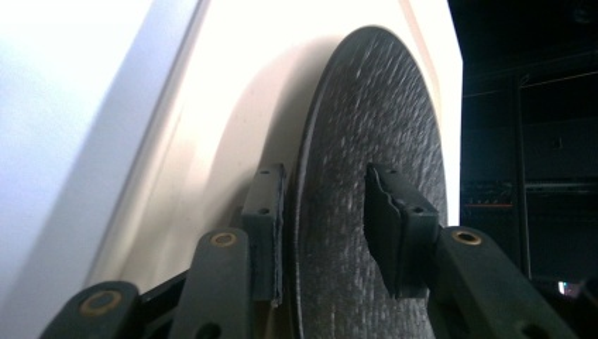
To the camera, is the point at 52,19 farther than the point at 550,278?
No

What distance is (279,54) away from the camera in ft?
0.405

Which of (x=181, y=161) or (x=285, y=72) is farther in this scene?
(x=285, y=72)

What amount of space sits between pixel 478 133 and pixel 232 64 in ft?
4.915

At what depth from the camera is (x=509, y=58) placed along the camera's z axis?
1206mm

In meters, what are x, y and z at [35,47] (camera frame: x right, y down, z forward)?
(-0.053, -0.025, 0.062)

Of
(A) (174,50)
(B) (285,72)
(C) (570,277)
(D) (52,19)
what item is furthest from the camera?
(C) (570,277)

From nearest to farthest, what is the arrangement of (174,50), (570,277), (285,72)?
(174,50) → (285,72) → (570,277)

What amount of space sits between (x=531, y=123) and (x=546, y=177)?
0.764 ft

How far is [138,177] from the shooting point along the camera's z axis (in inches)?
3.00

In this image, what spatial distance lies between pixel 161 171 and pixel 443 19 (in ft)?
1.446

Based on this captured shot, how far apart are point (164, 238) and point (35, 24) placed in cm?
5.5

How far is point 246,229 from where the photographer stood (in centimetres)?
7.1

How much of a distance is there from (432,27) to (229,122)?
0.336 m

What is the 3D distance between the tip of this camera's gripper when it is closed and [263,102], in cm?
3.9

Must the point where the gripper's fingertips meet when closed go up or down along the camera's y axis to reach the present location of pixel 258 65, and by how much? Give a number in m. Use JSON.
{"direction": "up", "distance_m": 0.045}

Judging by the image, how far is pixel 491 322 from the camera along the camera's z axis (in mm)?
47

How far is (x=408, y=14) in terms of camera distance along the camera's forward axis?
268 mm

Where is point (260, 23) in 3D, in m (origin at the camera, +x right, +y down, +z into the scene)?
(-0.014, -0.054, 0.114)

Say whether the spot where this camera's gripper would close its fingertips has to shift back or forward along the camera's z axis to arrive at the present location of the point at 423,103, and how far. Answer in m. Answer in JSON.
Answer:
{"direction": "forward", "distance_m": 0.108}

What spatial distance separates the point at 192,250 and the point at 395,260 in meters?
0.050

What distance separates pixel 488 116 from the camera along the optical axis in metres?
1.305

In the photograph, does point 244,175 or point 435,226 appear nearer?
point 435,226

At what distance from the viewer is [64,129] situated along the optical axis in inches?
2.57

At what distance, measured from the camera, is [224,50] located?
0.327 ft

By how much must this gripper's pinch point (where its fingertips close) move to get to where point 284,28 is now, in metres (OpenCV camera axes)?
(-0.015, -0.064, 0.014)

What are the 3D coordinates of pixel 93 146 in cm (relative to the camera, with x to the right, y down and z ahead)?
(-4.7, -0.5, 7.0)
